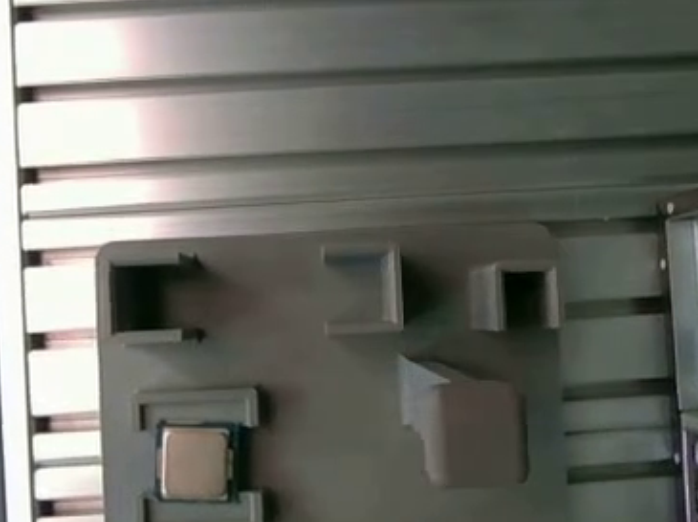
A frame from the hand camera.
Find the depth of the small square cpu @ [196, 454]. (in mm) 343 millimetres.
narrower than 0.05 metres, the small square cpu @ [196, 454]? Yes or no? Yes.
